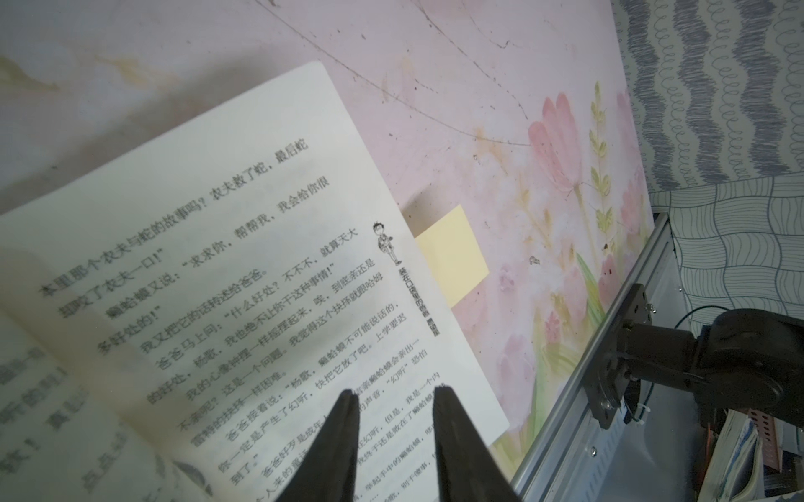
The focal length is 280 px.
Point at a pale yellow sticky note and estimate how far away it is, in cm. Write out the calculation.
Pixel: (448, 243)
Opposite edges: (437, 221), (471, 289)
Size in pixels = sqrt((471 - 437)^2 + (289 - 221)^2) = 76 px
True size: about 4.9 cm
Depth = focal length * true size / size in pixels = 280 * 4.9 / 76 = 18.1 cm
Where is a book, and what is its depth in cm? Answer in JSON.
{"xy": [219, 286], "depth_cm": 11.2}
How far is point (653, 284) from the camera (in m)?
0.445
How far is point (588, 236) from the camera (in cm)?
32.7
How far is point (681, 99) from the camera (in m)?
0.438
